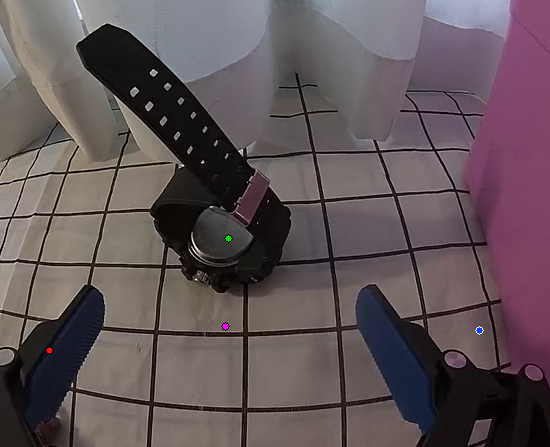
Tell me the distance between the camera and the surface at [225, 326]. About 15.4 cm
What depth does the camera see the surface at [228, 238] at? About 16.0 cm
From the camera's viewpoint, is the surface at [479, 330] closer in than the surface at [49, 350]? No
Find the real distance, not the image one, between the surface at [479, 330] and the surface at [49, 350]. About 19.1 cm
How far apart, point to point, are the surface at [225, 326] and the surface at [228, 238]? About 4.5 cm
